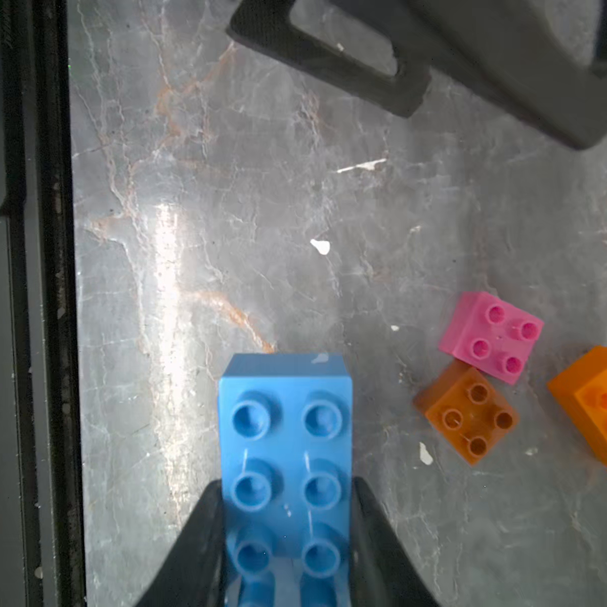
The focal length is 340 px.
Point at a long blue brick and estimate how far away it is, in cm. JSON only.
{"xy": [283, 415], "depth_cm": 7.8}
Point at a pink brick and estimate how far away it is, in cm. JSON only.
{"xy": [492, 336], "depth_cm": 15.9}
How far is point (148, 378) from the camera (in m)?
0.19
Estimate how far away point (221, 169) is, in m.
0.18
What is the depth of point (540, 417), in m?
0.18
